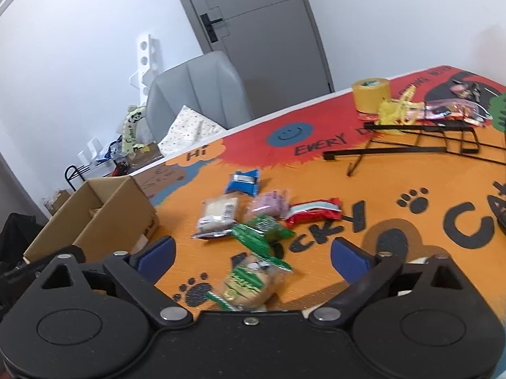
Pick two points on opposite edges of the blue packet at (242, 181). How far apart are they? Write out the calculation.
Physical size ≈ 4.5 cm
Endpoints: (229, 180), (258, 183)
Apparent size = √((258 - 229)² + (183 - 180)²) = 29 px
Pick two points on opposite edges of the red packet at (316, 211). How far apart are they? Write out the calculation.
Physical size ≈ 6.8 cm
Endpoints: (286, 216), (341, 208)
Apparent size = √((341 - 286)² + (216 - 208)²) = 56 px
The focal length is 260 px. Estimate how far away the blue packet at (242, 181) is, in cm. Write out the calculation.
Depth = focal length × physical size / apparent size = 260 × 4.5 / 29 = 40.3 cm
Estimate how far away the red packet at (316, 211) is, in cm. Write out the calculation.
Depth = focal length × physical size / apparent size = 260 × 6.8 / 56 = 31.6 cm
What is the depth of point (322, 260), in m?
0.265
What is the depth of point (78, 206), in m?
0.421
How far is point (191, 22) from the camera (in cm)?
167.0
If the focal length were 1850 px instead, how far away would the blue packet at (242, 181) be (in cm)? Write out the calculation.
Depth = focal length × physical size / apparent size = 1850 × 4.5 / 29 = 287.1 cm
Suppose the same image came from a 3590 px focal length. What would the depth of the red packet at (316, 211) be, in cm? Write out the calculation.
Depth = focal length × physical size / apparent size = 3590 × 6.8 / 56 = 435.9 cm
